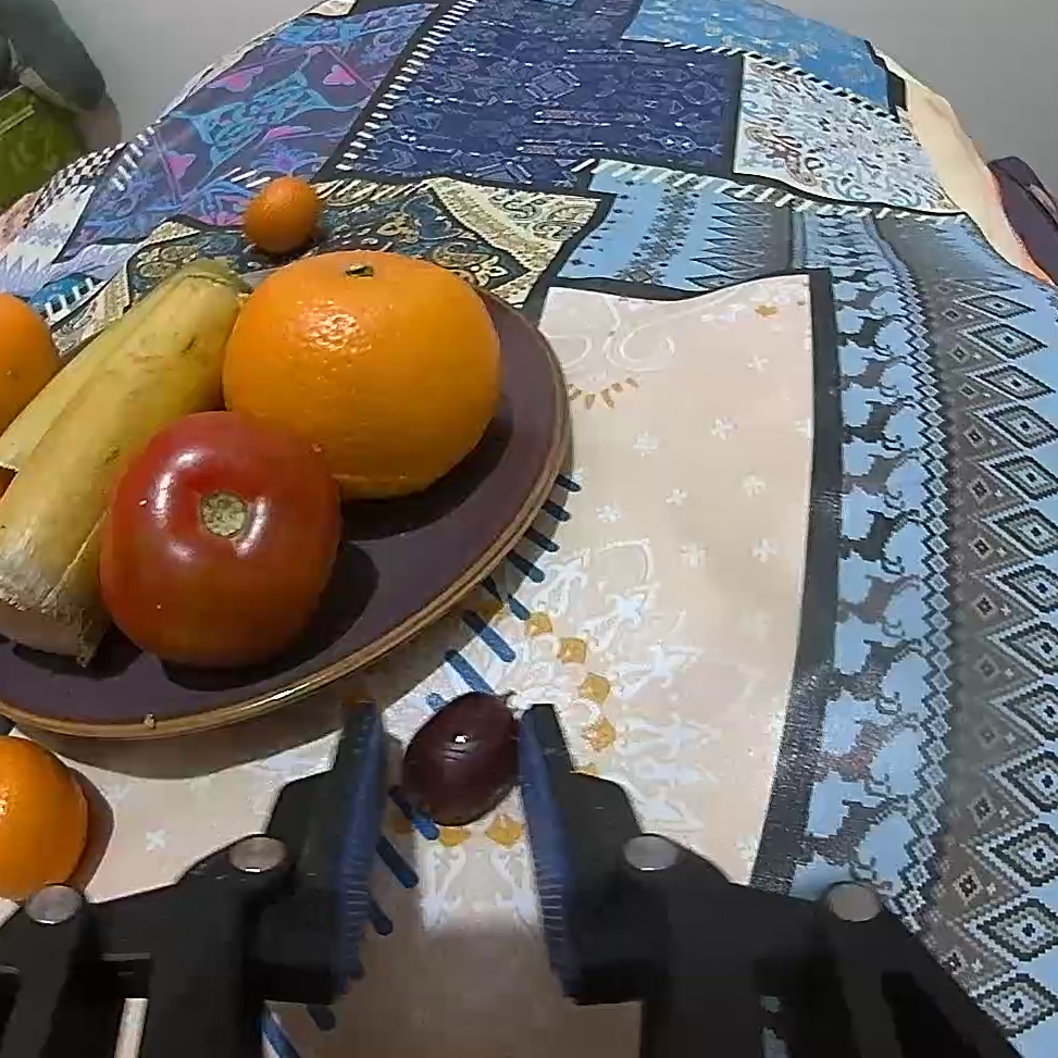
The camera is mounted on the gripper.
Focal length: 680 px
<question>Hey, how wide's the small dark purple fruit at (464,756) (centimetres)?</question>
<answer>~2.5 centimetres.</answer>
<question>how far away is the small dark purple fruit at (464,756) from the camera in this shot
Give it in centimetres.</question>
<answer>~11.6 centimetres.</answer>
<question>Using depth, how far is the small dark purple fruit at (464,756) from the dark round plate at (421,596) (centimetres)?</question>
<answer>~3.3 centimetres.</answer>
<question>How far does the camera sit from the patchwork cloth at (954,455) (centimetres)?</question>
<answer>~12.3 centimetres.</answer>
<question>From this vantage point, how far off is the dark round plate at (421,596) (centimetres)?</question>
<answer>~13.2 centimetres.</answer>
